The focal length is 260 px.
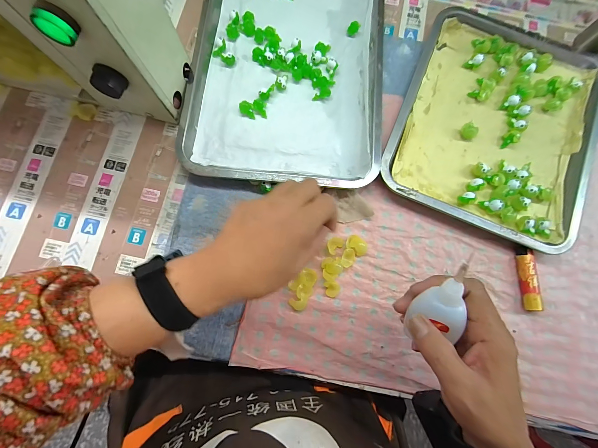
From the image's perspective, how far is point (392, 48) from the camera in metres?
0.40

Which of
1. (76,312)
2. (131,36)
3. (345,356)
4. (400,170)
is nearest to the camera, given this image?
(76,312)

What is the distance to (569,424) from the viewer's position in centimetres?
30.6

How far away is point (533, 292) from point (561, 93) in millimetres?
289

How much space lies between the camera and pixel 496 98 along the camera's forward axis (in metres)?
0.38

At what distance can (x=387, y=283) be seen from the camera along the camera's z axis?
0.33 meters

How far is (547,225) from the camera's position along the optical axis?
330 millimetres

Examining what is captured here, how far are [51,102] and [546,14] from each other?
29.74 inches

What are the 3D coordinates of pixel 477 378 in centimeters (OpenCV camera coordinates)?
(13.6, 11.8, 19.7)

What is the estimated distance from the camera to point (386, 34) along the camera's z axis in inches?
15.80

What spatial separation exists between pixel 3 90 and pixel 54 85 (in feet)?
0.26

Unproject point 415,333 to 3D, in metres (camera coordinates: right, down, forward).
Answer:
(0.100, 0.094, 0.222)

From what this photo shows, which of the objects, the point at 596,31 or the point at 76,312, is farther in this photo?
the point at 596,31

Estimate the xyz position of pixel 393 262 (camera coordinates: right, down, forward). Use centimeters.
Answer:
(12.3, 5.0, 33.7)

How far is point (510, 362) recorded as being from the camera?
201mm

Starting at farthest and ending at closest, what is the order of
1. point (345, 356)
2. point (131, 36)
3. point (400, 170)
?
point (400, 170) > point (345, 356) > point (131, 36)

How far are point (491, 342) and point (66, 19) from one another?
0.43m

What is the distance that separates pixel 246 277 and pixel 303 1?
43.6cm

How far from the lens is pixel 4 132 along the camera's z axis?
34.9cm

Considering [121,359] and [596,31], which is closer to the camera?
[121,359]

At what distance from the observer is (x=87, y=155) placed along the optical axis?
34.6 cm

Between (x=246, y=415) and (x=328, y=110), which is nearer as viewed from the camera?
(x=246, y=415)

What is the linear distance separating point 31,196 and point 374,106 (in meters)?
0.47
